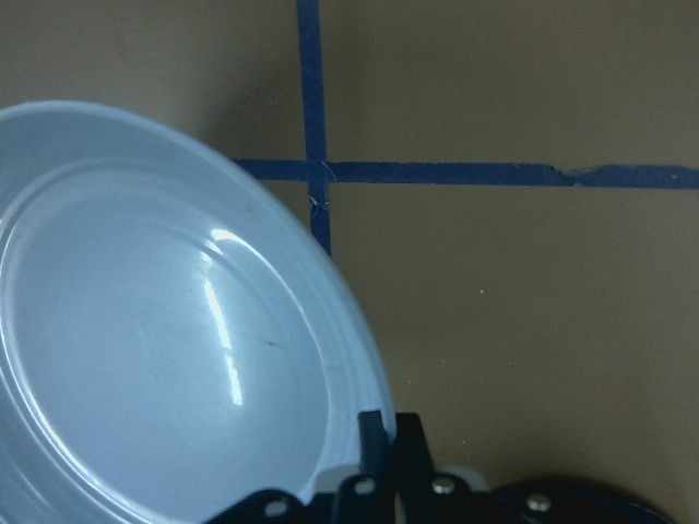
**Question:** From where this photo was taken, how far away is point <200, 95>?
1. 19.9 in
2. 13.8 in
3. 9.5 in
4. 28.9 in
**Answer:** 3. 9.5 in

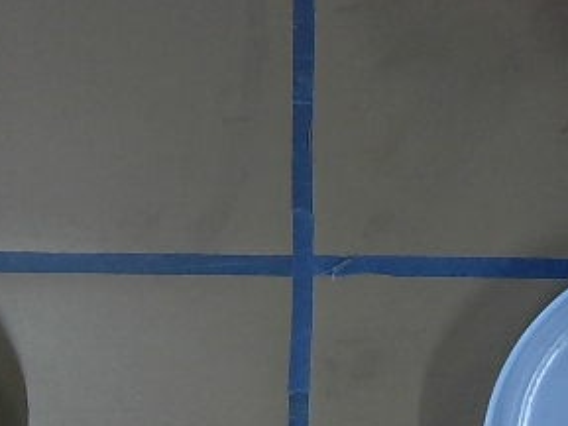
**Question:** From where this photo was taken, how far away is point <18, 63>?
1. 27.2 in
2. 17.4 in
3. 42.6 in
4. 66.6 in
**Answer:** 2. 17.4 in

